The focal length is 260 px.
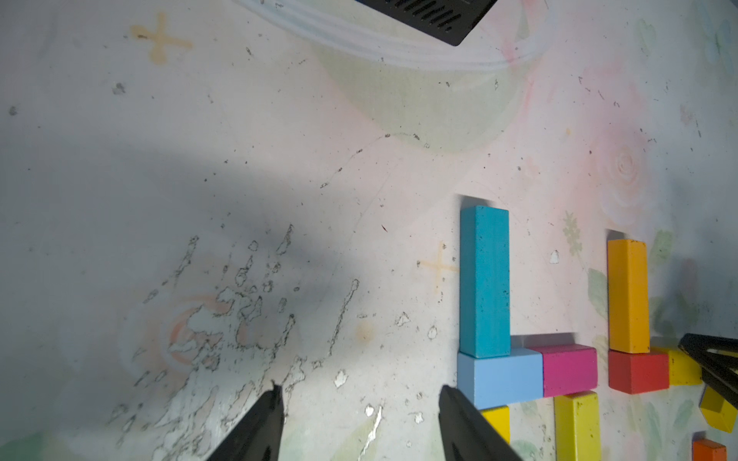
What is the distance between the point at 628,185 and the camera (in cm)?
24.6

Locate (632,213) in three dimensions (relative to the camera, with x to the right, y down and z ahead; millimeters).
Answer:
(257, -25, 246)

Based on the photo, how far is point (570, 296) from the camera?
21.0cm

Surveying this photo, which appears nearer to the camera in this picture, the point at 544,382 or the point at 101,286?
the point at 101,286

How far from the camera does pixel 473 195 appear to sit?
18.0cm

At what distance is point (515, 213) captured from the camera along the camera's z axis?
19.3cm

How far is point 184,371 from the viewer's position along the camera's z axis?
0.386 ft

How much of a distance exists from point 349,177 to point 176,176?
0.085 metres

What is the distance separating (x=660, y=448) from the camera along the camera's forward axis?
242 millimetres

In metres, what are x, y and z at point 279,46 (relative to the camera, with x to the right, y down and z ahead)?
(-0.045, -0.099, 0.141)

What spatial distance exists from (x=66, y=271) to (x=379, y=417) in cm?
16.1

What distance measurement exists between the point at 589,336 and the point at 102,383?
31.8 centimetres

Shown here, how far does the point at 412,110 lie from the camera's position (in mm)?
167

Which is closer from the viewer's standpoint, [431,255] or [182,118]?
[182,118]

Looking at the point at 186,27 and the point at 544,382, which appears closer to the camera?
the point at 186,27

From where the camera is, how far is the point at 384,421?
14.9cm

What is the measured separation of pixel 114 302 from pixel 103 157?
0.194 feet
